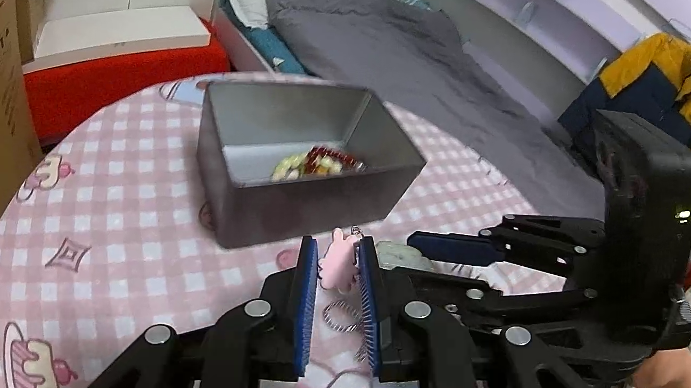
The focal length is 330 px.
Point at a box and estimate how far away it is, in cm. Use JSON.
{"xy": [304, 203], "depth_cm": 19.5}
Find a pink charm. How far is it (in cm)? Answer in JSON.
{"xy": [340, 269], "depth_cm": 12.1}
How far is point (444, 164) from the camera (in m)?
0.367
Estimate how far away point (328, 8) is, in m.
1.162
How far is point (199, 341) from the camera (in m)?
0.069
